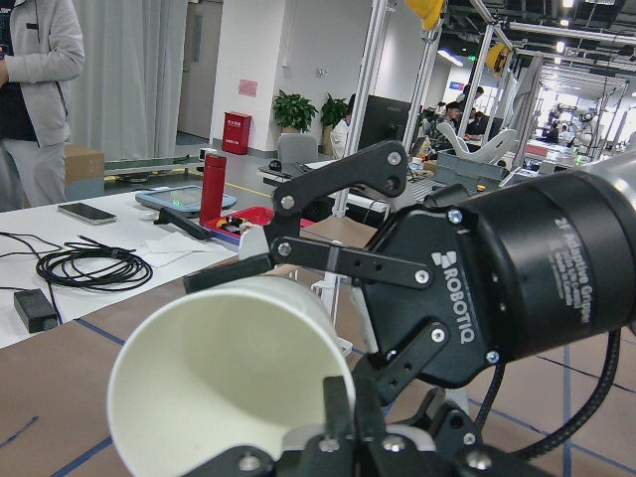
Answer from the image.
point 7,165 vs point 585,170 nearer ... point 585,170
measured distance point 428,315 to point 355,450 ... 0.081 meters
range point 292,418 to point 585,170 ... 0.171 meters
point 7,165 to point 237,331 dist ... 1.987 meters
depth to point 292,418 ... 0.203 meters
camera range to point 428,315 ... 0.196 meters
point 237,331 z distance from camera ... 0.213 meters
